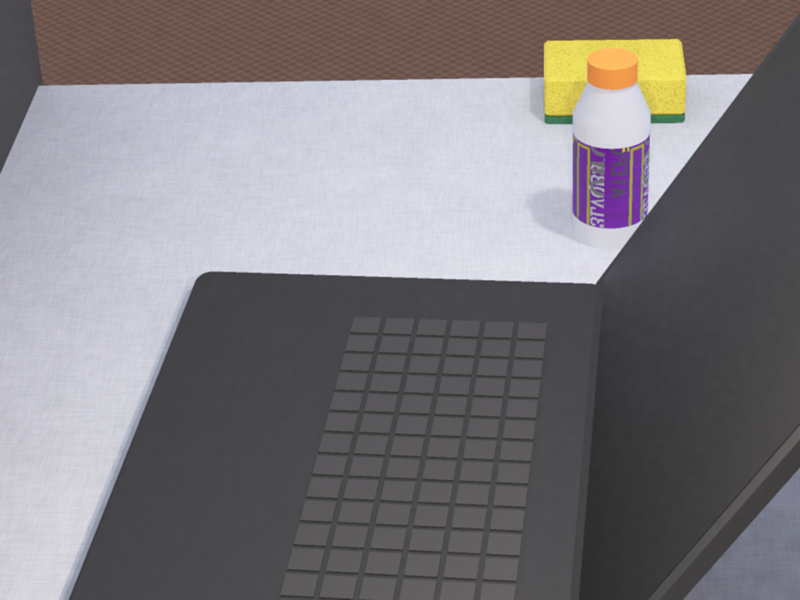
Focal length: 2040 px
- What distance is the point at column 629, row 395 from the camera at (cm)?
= 103.0
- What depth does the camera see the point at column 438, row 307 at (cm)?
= 118.1
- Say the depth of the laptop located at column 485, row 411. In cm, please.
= 109.0
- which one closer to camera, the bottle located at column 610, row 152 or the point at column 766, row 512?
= point at column 766, row 512
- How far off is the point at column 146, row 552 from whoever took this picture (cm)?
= 100.2
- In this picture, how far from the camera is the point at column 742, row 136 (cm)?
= 107.3
